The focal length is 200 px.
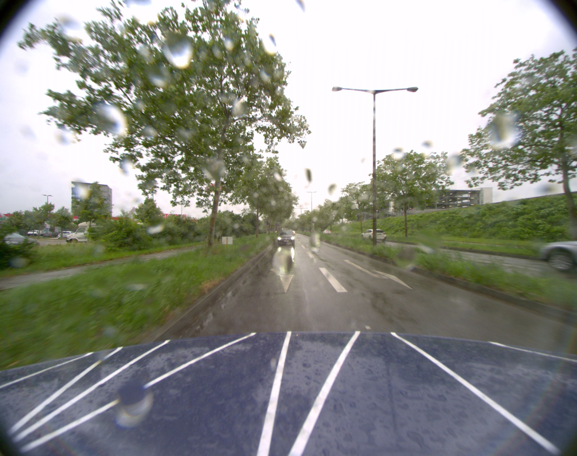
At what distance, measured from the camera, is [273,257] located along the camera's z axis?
1253 centimetres

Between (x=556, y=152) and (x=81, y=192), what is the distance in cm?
3370

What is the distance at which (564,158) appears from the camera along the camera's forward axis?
10565 mm

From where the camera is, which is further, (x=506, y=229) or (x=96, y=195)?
(x=506, y=229)

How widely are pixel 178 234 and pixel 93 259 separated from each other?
331 inches

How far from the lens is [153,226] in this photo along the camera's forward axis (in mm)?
18293

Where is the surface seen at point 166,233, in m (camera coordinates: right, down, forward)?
(-11.08, 0.29, 18.17)

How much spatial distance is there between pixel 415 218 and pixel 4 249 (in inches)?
2309

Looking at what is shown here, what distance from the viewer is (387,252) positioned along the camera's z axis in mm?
9260

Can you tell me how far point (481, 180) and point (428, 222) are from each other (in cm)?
3157

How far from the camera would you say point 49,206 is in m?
30.2

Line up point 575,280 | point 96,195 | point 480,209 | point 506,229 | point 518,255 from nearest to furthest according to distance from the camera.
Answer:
point 575,280 → point 518,255 → point 96,195 → point 506,229 → point 480,209

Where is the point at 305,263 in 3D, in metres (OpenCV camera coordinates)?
(0.79, 1.61, 9.92)

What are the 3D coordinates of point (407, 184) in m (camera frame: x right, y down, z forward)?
(13.23, -5.18, 22.76)

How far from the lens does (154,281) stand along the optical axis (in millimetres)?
4245

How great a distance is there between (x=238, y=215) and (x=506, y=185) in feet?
115

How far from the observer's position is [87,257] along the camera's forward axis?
1111 cm

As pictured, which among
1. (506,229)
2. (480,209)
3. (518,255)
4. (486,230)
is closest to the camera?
(518,255)

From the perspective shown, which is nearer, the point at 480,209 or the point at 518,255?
the point at 518,255

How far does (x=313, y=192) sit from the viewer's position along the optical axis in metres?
46.7

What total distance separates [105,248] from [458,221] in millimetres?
46259

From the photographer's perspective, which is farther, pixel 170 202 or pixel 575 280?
pixel 170 202

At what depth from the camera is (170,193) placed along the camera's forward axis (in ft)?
38.1
